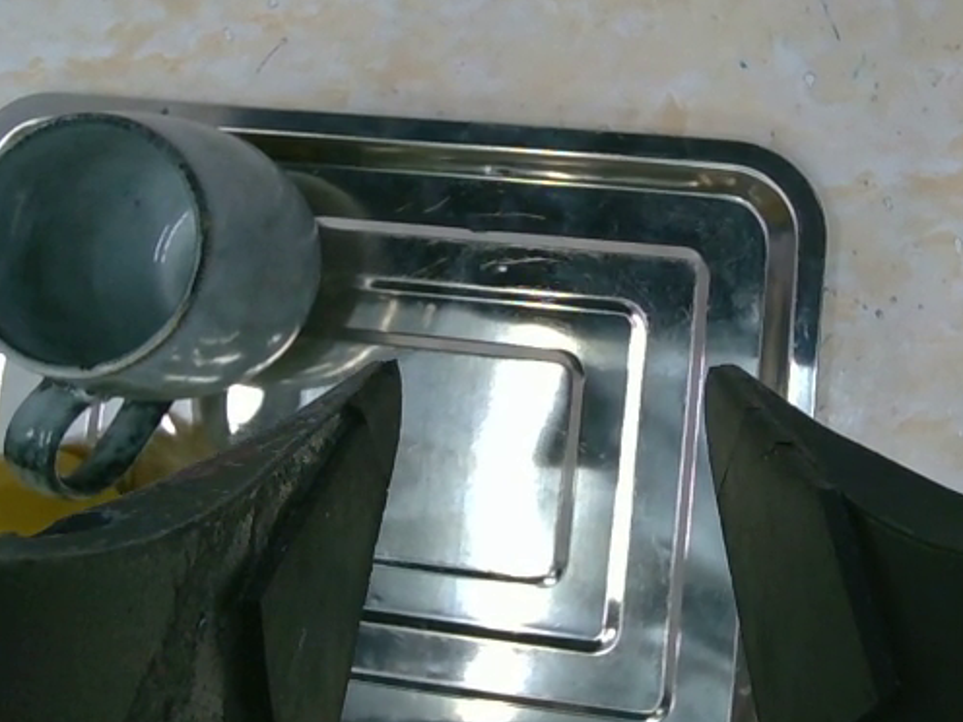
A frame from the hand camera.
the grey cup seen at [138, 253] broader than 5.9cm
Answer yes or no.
yes
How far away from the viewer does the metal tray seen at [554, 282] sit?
29.4cm
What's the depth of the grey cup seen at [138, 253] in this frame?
29.0cm
